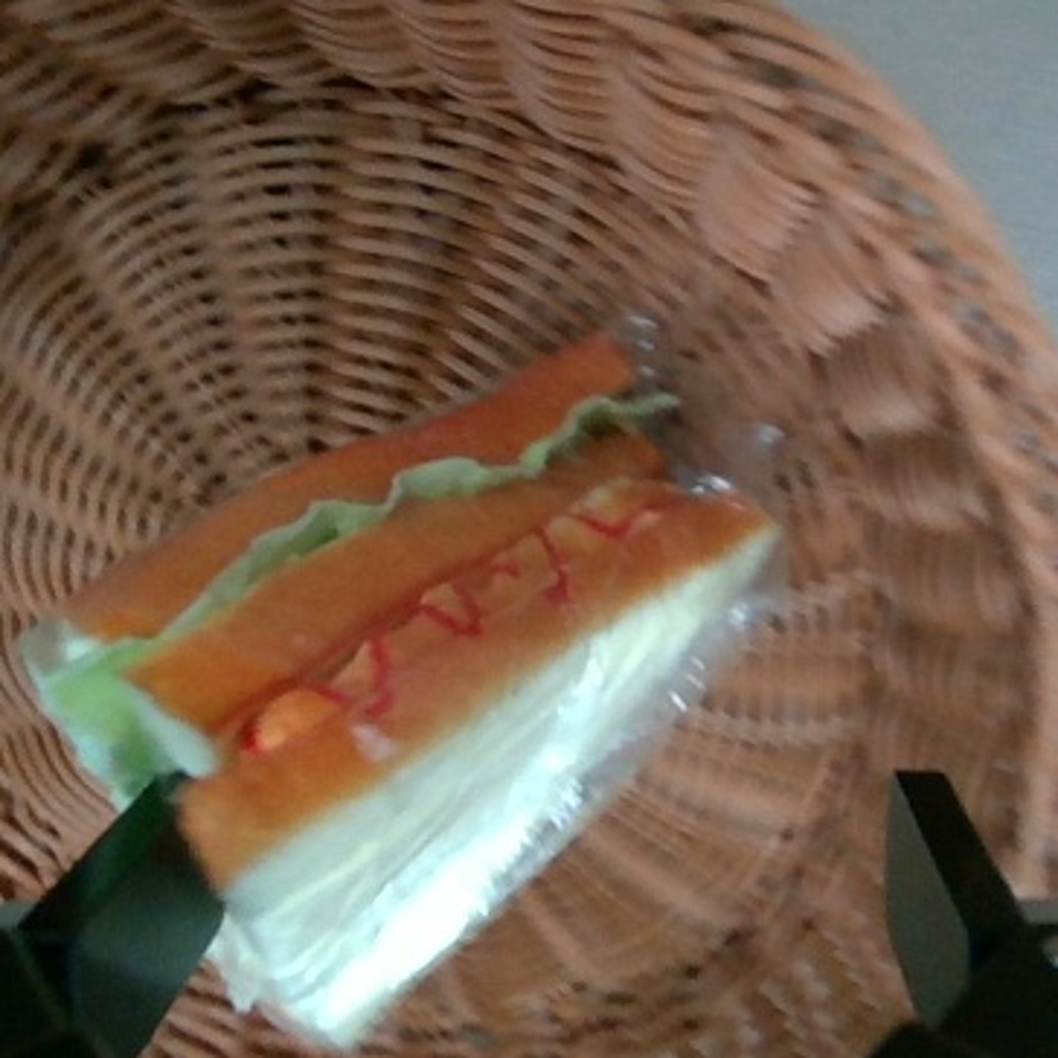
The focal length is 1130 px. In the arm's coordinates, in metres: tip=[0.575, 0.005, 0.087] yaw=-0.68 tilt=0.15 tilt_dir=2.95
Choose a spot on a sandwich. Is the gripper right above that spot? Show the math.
Sandwich: pixel (414, 661)
Where the gripper would land: (569, 782)
Offset right in the picture ≈ -0.017 m
Offset up in the picture ≈ 0.025 m
Picture right, in the arm's axes = (cos(yaw), sin(yaw)) = (cos(-0.68), sin(-0.68)) = (0.778, -0.629)
Picture up, in the arm's axes = (-sin(yaw), cos(yaw)) = (0.629, 0.778)
Move = offset right × picture right + offset up × picture up = -0.017 × (0.778, -0.629) + 0.025 × (0.629, 0.778) = (0.002, 0.030) m
New position = tip + move = (0.575, 0.005) + (0.002, 0.030) = (0.577, 0.035) m
Distance to move = √(0.002² + 0.030²) = 0.030 m
Lined up (within 0.02 m)? 0.030 ≥ 0.02, so no
